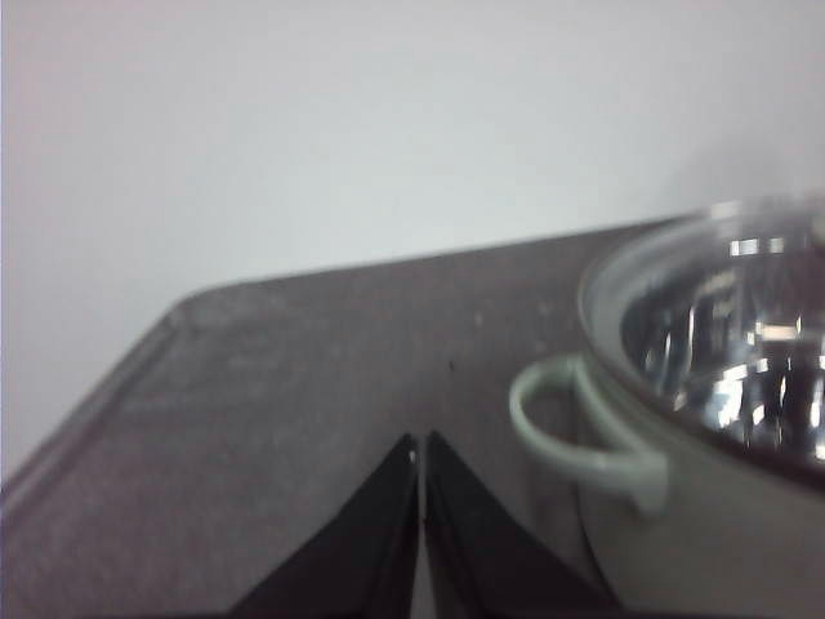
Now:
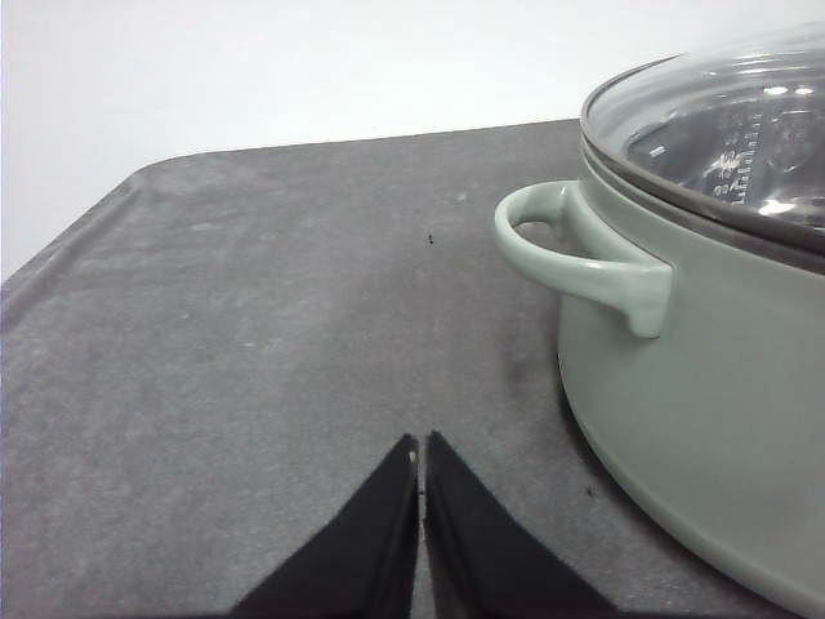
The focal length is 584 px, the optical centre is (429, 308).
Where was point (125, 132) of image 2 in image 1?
[165, 267]
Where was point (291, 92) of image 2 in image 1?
[317, 224]
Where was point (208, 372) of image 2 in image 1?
[250, 518]
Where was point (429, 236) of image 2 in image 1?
[450, 363]
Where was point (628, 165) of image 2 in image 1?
[622, 365]
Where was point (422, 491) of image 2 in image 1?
on the gripper
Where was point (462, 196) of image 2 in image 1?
[478, 319]
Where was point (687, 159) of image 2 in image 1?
[680, 315]
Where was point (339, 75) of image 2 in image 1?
[360, 208]
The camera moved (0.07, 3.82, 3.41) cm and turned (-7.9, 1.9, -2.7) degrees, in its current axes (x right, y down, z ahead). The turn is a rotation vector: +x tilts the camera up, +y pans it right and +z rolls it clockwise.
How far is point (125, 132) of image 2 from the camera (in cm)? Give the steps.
Match in image 1: (165, 267)
Lens distortion: small
With the camera's turn undone = (165, 267) rotated by (7.9, -1.9, 2.7) degrees = (140, 170)
Disparity in y = 170 - 132 = 38 px
Pixels from centre = 170 - 308 = -138 px
Depth = (focal length * move down - pixels from centre * move ahead) / disparity = (584 * 3.82 - (-138) * 3.41) / 38 = (2230.88 - (-470.58)) / 38 = 2701.46 / 38 = 71.1 cm
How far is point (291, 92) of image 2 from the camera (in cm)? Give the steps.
Match in image 1: (317, 224)
Lens distortion: small
With the camera's turn undone = (317, 224) rotated by (7.9, -1.9, 2.7) degrees = (299, 133)
Disparity in y = 133 - 92 = 41 px
Pixels from centre = 133 - 308 = -175 px
Depth = (focal length * move down - pixels from centre * move ahead) / disparity = (584 * 3.82 - (-175) * 3.41) / 41 = (2230.88 - (-596.75)) / 41 = 2827.63 / 41 = 69.0 cm
